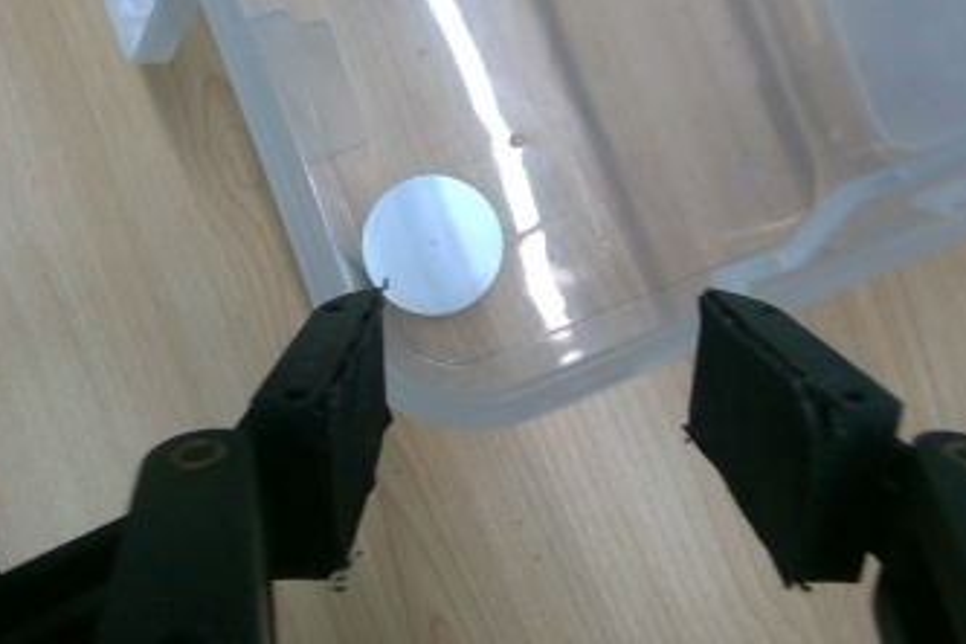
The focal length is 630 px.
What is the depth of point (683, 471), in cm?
23.5
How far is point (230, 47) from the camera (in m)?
0.132
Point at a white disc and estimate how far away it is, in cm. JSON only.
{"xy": [433, 242], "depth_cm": 17.9}
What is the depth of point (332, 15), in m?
0.233
